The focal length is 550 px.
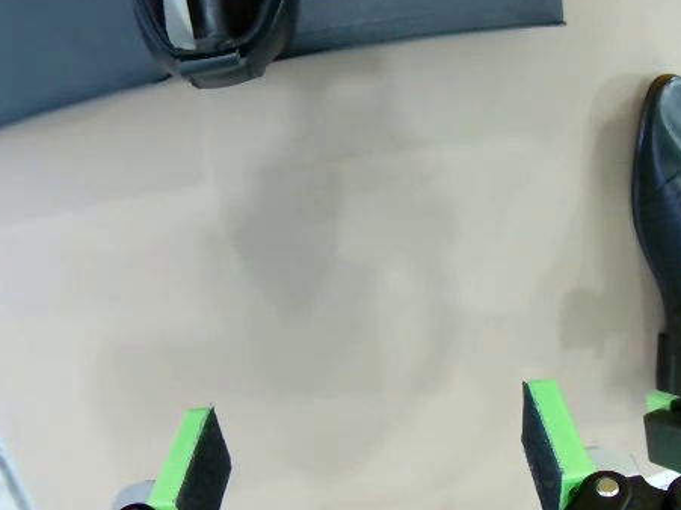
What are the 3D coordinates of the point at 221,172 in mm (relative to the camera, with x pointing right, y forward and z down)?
(-79, 353, -54)

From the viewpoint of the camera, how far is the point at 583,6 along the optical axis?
327mm

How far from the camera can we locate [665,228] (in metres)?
0.327

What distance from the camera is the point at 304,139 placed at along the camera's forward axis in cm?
34.8

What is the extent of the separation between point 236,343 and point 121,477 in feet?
0.551

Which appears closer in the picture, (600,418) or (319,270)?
(319,270)

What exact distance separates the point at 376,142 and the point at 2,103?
9.42 inches

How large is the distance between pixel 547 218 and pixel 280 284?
7.51 inches

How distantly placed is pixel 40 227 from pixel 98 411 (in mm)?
150

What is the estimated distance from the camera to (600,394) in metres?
0.397

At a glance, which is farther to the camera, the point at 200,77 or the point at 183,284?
the point at 183,284

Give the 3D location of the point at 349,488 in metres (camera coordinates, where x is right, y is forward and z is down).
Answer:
(0.006, 0.412, 0.187)

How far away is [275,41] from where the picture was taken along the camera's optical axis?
0.215 m

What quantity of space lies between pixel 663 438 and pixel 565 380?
145mm

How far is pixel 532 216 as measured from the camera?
0.362m

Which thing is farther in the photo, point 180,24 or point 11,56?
point 11,56

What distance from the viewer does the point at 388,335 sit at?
38.1cm

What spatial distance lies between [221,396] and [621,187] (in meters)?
0.330

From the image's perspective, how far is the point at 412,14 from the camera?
27.1cm

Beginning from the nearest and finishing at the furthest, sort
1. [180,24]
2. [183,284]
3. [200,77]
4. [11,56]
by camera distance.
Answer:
1. [200,77]
2. [180,24]
3. [11,56]
4. [183,284]

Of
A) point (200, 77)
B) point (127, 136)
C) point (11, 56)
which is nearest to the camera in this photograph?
point (200, 77)

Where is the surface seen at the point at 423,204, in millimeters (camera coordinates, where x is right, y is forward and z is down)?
(55, 359, -34)

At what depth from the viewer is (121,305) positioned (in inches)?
14.68
